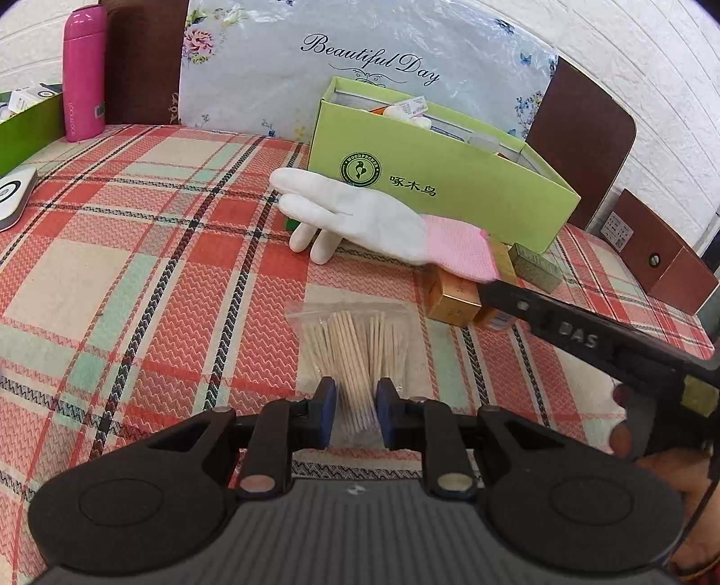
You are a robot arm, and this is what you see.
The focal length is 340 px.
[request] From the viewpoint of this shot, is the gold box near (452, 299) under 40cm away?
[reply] Yes.
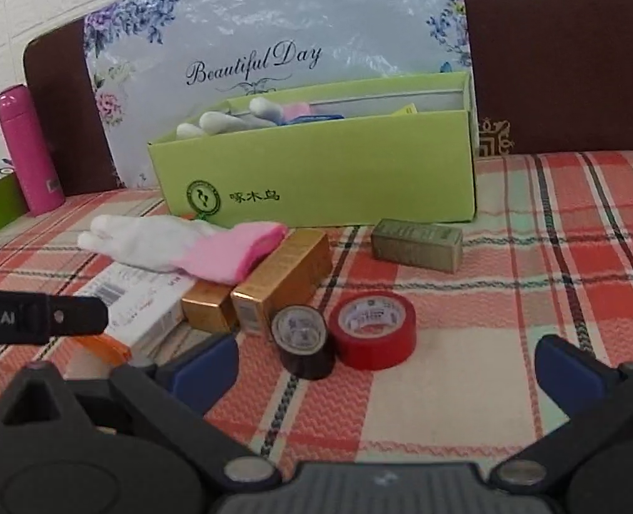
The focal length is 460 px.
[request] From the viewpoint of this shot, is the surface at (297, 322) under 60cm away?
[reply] Yes.
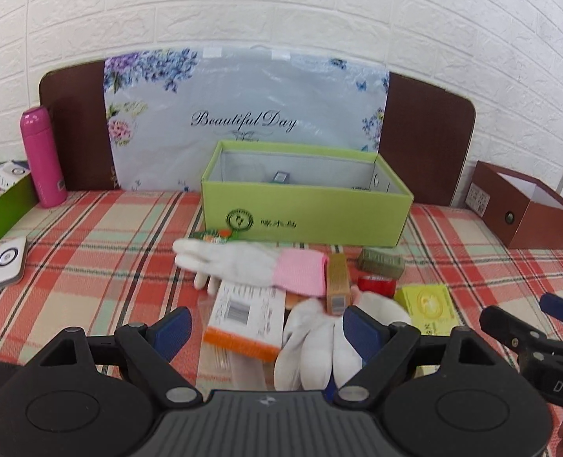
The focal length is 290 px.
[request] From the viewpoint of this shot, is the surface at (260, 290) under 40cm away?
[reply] Yes.
